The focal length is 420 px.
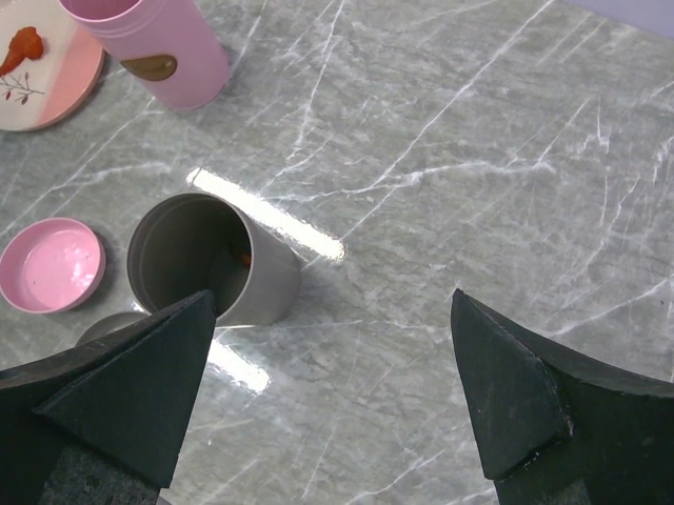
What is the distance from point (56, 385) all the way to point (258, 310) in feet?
0.963

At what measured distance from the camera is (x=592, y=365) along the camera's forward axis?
0.083 m

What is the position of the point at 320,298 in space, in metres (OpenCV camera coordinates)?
(-0.026, 0.052, 0.451)

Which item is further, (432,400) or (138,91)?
(138,91)

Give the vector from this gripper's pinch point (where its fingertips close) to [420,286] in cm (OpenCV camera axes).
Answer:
(8.6, 2.0, 29.1)

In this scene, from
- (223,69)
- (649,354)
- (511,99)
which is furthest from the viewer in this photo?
(223,69)

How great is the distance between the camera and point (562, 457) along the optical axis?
0.237 ft

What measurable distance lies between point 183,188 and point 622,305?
0.496 meters

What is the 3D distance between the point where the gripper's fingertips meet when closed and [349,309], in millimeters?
299

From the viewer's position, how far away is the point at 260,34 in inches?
20.40

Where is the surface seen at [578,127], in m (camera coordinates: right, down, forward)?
(0.257, -0.134, 0.451)

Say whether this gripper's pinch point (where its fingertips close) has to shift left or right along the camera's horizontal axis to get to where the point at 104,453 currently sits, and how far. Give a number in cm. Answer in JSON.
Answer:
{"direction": "left", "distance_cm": 4.3}

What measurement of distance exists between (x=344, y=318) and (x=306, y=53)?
12.75 inches

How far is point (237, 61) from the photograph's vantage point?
515 millimetres

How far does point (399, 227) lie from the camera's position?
45.4 cm

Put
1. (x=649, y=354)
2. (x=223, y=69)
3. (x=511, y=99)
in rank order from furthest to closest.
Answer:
(x=223, y=69) → (x=511, y=99) → (x=649, y=354)

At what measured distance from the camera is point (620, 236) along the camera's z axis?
426 mm

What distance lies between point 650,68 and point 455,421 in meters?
0.438

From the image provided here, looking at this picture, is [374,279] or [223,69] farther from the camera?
[223,69]

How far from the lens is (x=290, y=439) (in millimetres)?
428

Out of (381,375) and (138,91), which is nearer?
(381,375)

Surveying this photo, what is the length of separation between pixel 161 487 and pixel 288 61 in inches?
19.51

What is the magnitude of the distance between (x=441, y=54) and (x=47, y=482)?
52.2 centimetres

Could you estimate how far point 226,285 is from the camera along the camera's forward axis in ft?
1.512

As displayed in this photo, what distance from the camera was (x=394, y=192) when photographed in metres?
0.462

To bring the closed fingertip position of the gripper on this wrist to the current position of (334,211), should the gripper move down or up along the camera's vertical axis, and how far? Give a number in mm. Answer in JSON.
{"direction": "up", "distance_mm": 61}

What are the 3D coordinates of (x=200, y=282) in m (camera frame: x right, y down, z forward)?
(-0.155, 0.035, 0.444)
